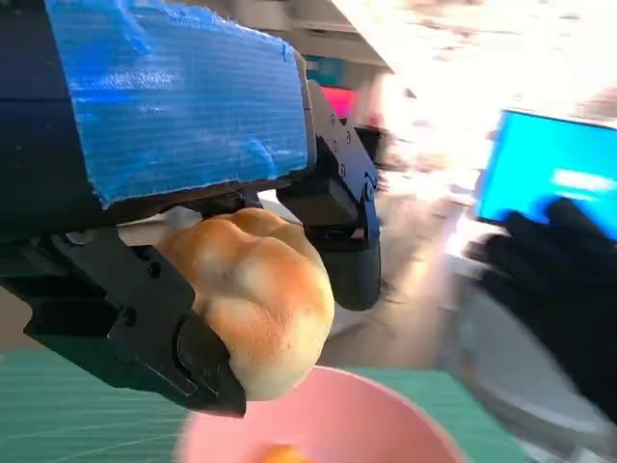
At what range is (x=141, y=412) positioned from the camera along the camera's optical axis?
0.369 metres

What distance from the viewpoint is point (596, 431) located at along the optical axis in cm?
98.2

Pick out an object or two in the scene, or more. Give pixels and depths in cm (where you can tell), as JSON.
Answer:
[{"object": "bun", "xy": [255, 299], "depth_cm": 11.4}, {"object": "blue tape", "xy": [178, 96]}]

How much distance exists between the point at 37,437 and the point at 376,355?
1562mm

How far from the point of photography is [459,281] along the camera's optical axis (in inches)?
41.95

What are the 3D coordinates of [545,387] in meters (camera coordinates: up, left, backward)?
(-0.413, -0.641, -1.008)

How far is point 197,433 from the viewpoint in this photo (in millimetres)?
255

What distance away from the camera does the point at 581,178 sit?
1226 millimetres

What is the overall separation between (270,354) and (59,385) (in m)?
0.380

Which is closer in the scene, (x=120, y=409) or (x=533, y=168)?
(x=120, y=409)

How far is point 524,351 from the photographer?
3.305ft

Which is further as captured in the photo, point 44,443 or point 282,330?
point 44,443

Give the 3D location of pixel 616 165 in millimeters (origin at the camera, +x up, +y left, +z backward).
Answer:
(219, -986, -1194)

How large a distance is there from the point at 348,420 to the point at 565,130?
1.283 metres

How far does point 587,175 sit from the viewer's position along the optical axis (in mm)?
1220

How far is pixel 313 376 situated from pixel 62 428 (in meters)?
0.227

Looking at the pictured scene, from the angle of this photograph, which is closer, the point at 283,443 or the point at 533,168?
the point at 283,443

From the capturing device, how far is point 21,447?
306 mm
